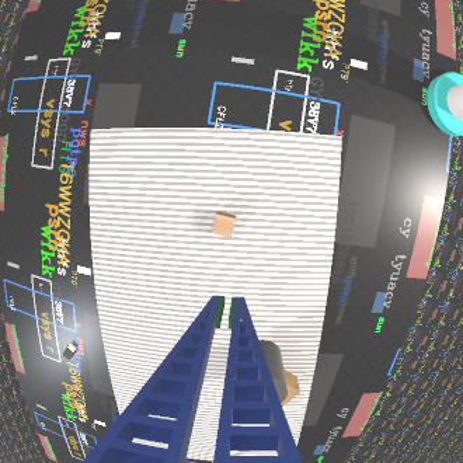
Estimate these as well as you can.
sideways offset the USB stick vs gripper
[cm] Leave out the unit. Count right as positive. -28.4
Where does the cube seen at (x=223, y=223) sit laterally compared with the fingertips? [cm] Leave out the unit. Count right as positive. -2.1
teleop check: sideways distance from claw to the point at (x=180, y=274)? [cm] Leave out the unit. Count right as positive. -8.1
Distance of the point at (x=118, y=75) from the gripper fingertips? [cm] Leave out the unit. 33.5
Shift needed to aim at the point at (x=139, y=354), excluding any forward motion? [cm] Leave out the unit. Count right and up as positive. [-15.6, -20.2]
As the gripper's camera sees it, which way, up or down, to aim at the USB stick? down
